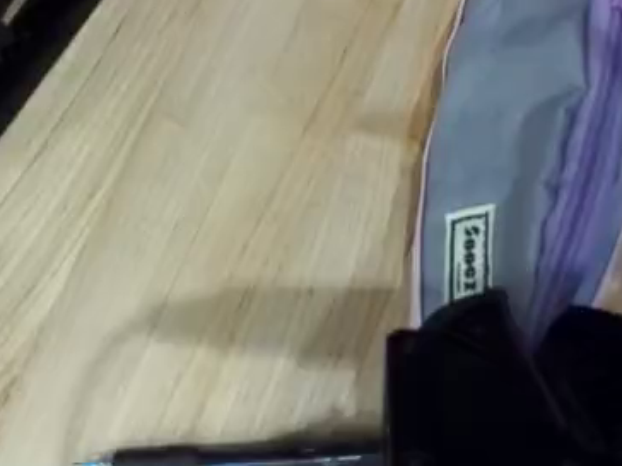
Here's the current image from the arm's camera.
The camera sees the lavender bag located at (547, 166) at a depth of 7 inches.
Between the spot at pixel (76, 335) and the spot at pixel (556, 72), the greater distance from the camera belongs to the spot at pixel (76, 335).
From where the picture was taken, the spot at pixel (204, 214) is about 11 inches away.
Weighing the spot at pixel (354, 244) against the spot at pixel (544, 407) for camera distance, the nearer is the spot at pixel (544, 407).
